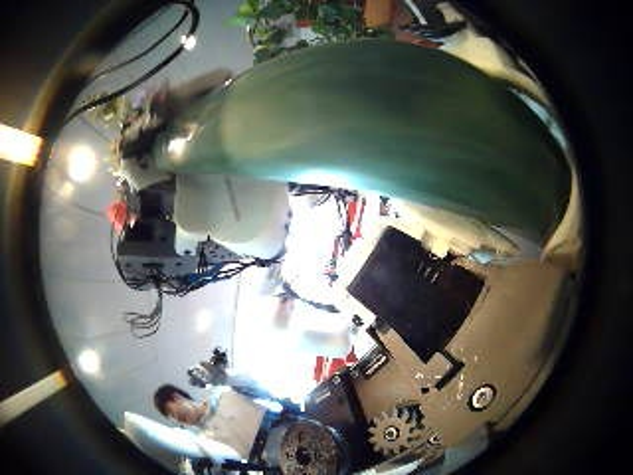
Between the surface at x=238, y=200 and the surface at x=260, y=105, the one that lies farther from the camera is the surface at x=238, y=200.
The surface at x=242, y=208 is at a depth of 8 cm.
From the lens, the surface at x=250, y=230 is about 8 cm away.
The Euclidean distance from the surface at x=260, y=105 to the surface at x=242, y=208 measures 5 cm.
The surface at x=250, y=230 lies at a distance from the surface at x=216, y=181 of about 3 cm.
